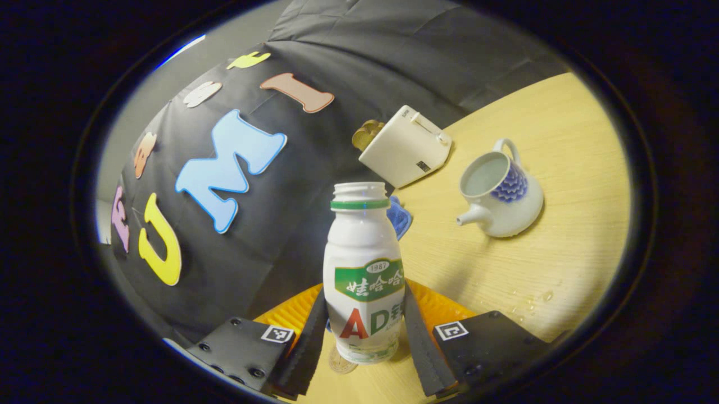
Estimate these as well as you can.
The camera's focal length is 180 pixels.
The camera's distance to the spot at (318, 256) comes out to 48.6 centimeters.
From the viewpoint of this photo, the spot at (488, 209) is 12.8 centimeters away.
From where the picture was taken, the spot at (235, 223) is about 43.1 centimeters away.
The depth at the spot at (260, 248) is 44.7 centimeters.
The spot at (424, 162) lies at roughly 37.9 centimeters from the camera.
